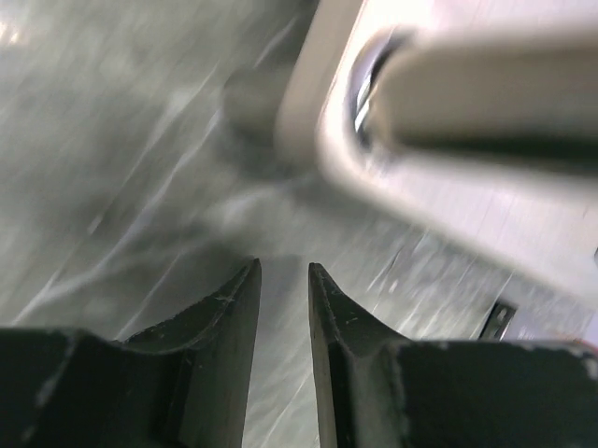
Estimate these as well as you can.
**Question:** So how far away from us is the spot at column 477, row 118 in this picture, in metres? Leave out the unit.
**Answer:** 0.064

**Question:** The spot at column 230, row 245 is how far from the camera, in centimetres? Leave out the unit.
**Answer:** 14.4

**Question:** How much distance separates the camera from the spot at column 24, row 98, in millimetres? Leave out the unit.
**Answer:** 94

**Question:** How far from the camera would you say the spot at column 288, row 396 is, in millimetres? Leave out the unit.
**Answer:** 190

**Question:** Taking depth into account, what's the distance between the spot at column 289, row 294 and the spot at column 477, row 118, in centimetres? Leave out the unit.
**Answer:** 12.3

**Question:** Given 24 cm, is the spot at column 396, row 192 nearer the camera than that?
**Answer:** Yes.

